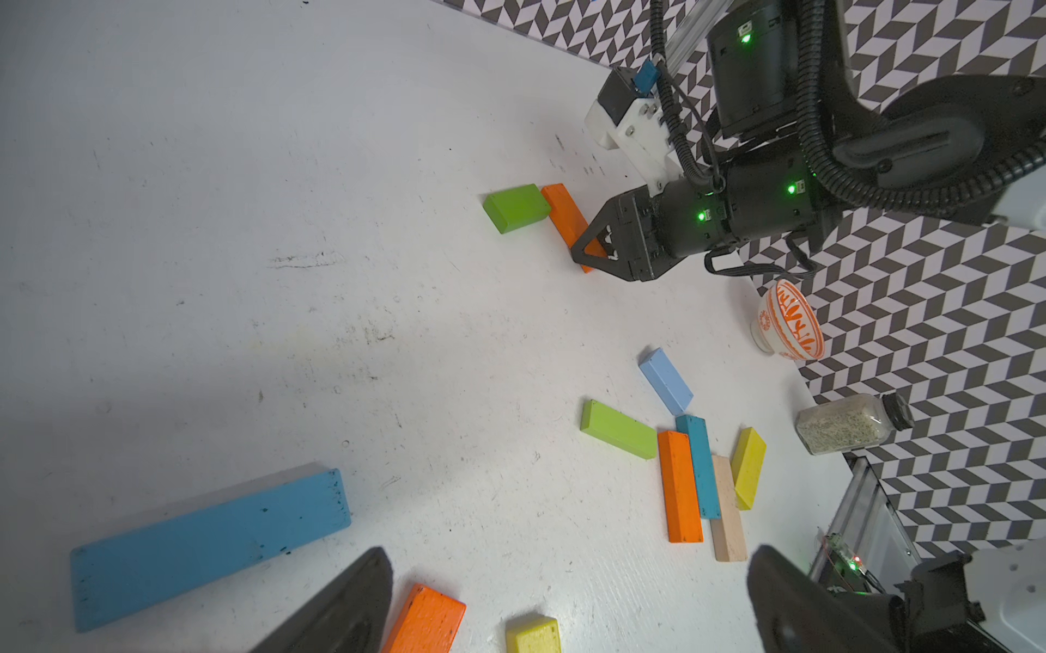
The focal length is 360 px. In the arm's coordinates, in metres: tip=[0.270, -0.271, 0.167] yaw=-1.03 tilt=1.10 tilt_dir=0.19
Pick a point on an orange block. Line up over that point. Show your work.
Orange block: at (430, 615)
Going straight down, the gripper lands at: (410, 564)
Offset right in the image ≈ 0.011 m
Offset up in the image ≈ -0.022 m
Image right, in the arm's axes = (cos(yaw), sin(yaw)) = (cos(-1.03), sin(-1.03)) = (0.515, -0.857)
Image up, in the arm's axes = (-sin(yaw), cos(yaw)) = (0.857, 0.515)
Move = offset right · image right + offset up · image up = 0.011 · (0.515, -0.857) + (-0.022) · (0.857, 0.515) = (-0.013, -0.021) m
New position = tip + move = (0.270, -0.271) + (-0.013, -0.021) = (0.257, -0.292) m
Length of the move = √((-0.013)² + (-0.021)²) = 0.025 m
Lined up to begin with (within 0.02 m)? 0.025 ≥ 0.02, so no
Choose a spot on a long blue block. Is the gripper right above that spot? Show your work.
Long blue block: at (139, 567)
Going straight down, the gripper lands at: (410, 564)
Offset right in the image ≈ -0.106 m
Offset up in the image ≈ -0.002 m
Image right, in the arm's axes = (cos(yaw), sin(yaw)) = (cos(-1.03), sin(-1.03)) = (0.515, -0.857)
Image up, in the arm's axes = (-sin(yaw), cos(yaw)) = (0.857, 0.515)
Move = offset right · image right + offset up · image up = -0.106 · (0.515, -0.857) + (-0.002) · (0.857, 0.515) = (-0.056, 0.090) m
New position = tip + move = (0.270, -0.271) + (-0.056, 0.090) = (0.214, -0.181) m
Length of the move = √((-0.056)² + 0.090²) = 0.106 m
Lined up (within 0.02 m)? 0.106 ≥ 0.02, so no
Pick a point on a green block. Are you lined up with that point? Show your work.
Green block: at (604, 423)
Going straight down, the gripper lands at: (410, 564)
Offset right in the image ≈ 0.138 m
Offset up in the image ≈ 0.098 m
Image right, in the arm's axes = (cos(yaw), sin(yaw)) = (cos(-1.03), sin(-1.03)) = (0.515, -0.857)
Image up, in the arm's axes = (-sin(yaw), cos(yaw)) = (0.857, 0.515)
Move = offset right · image right + offset up · image up = 0.138 · (0.515, -0.857) + 0.098 · (0.857, 0.515) = (0.155, -0.068) m
New position = tip + move = (0.270, -0.271) + (0.155, -0.068) = (0.425, -0.339) m
Length of the move = √(0.155² + (-0.068)²) = 0.169 m
Lined up (within 0.02 m)? 0.169 ≥ 0.02, so no
